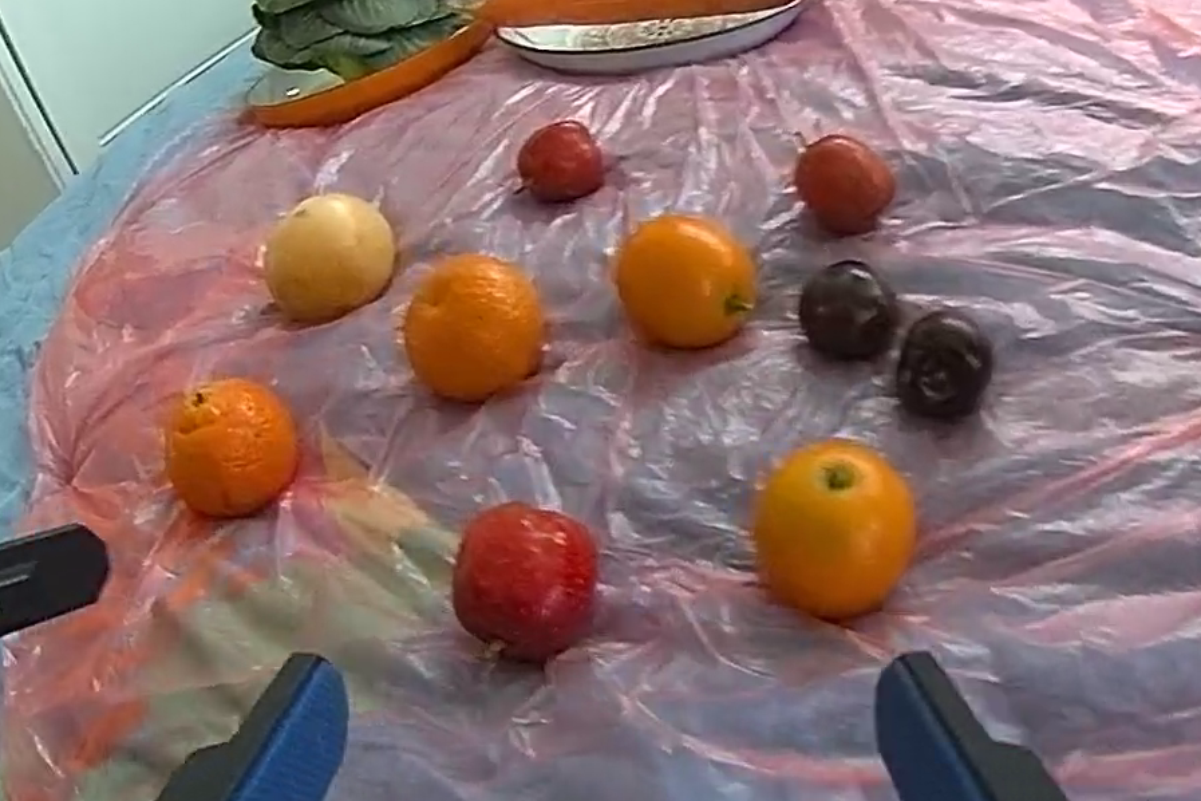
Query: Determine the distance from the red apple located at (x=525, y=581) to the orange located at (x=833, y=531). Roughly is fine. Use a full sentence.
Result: The Euclidean distance from the red apple to the orange measures 7 centimeters.
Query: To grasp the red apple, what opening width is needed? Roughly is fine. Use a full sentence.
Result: Side to side, the width of the red apple is about 3 centimeters.
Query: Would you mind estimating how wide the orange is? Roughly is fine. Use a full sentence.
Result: A grasp on the orange requires a jaw opening of about 4 centimeters.
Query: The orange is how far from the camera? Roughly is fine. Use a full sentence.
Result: Looking through the camera, the orange is about 17 centimeters away.
